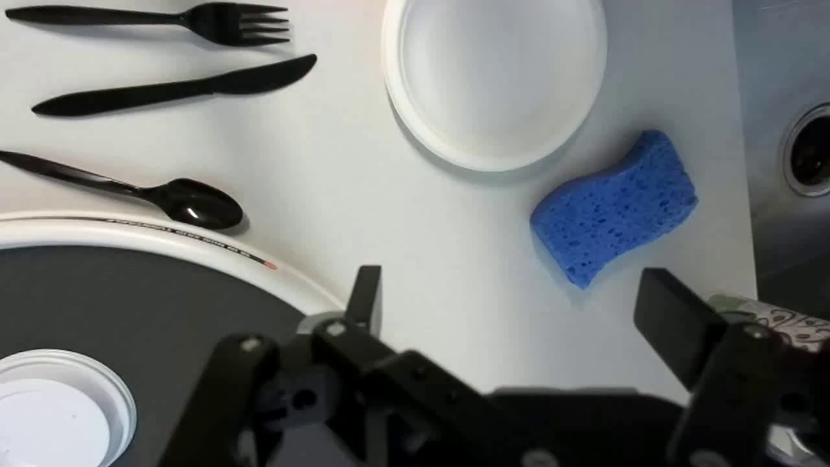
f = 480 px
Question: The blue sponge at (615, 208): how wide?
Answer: 6.5 cm

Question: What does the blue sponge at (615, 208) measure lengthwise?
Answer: 11.2 cm

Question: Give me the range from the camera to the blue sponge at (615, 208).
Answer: 34.1 cm

